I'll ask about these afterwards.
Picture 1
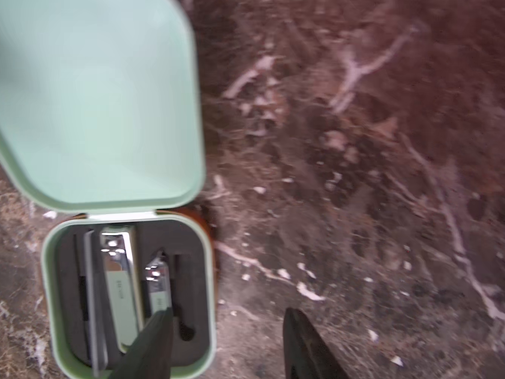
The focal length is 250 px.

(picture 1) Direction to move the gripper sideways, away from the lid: right.
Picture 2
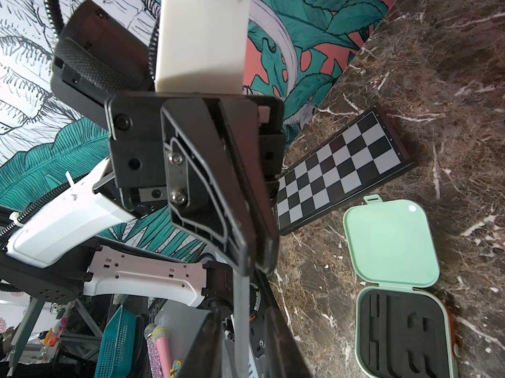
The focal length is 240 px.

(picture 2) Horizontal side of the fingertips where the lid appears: right
